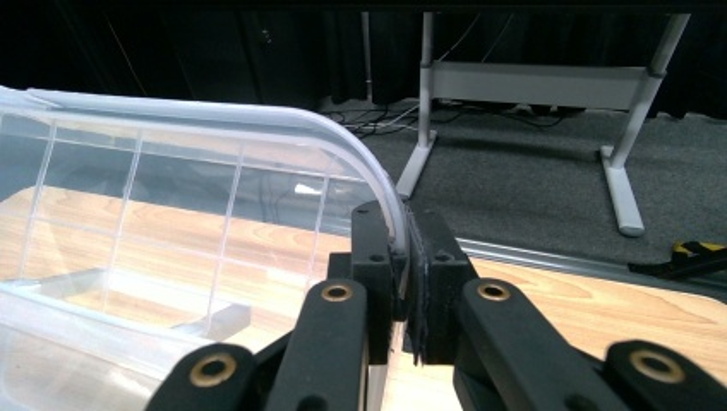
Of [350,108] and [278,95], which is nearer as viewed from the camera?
[278,95]

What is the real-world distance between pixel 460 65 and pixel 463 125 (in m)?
0.441

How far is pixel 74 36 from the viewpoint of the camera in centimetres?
108.6

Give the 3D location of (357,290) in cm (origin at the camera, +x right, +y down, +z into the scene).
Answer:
(-0.1, 1.6, 7.0)

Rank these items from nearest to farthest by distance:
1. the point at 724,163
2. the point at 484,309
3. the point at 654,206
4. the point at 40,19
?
the point at 484,309 < the point at 40,19 < the point at 654,206 < the point at 724,163

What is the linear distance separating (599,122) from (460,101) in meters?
0.646

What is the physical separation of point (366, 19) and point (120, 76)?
106.4 cm

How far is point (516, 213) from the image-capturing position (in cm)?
132.8

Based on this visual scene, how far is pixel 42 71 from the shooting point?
112.4 centimetres

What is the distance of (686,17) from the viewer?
1.085m

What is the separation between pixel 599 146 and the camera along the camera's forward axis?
1.583 m

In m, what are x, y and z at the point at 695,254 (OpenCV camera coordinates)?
(1.006, 0.149, 1.120)

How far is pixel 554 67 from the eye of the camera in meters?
1.309

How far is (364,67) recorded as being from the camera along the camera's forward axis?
1915 mm

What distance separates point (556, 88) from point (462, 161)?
43.9cm

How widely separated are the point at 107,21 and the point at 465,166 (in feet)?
4.416

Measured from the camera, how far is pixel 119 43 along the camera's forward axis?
3.901ft

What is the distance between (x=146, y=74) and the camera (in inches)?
51.10

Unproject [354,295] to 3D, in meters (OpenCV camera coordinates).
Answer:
(-0.002, 0.017, 0.069)

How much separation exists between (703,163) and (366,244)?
75.58 inches

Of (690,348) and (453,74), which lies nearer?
(690,348)

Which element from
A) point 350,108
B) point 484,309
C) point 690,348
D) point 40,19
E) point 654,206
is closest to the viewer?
point 484,309
